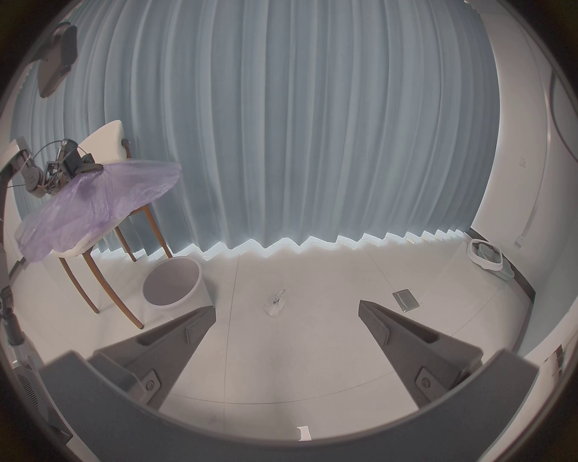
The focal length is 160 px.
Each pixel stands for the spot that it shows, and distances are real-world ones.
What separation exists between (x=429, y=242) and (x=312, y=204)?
3.137ft

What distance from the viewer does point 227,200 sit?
72.6 cm

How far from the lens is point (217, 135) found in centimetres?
54.9

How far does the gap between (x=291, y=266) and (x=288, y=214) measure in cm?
28.8

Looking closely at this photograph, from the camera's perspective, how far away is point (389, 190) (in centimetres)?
78.4

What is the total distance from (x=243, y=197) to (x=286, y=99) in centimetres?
50.8

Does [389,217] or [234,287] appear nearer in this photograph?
[234,287]

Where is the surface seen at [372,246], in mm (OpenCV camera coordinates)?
(528, 97, 904)

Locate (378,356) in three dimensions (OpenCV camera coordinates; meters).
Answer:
(0.319, 0.446, 0.409)

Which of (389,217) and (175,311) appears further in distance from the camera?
(389,217)

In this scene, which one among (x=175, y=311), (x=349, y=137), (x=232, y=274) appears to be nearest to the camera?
(x=175, y=311)

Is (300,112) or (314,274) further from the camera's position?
(314,274)

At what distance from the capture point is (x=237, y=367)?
400mm

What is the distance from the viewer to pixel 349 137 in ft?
2.011

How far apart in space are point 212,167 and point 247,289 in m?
0.572

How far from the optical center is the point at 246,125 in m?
0.580

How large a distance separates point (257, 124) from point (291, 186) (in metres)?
0.337

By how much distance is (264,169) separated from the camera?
648 mm

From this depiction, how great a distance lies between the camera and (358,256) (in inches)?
32.87

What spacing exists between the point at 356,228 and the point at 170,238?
1.115 metres

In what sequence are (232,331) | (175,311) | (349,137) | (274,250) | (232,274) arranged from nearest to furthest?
1. (175,311)
2. (232,331)
3. (349,137)
4. (232,274)
5. (274,250)

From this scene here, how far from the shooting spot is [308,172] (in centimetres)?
68.7

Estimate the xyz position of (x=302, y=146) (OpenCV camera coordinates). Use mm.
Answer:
(63, -375, 639)
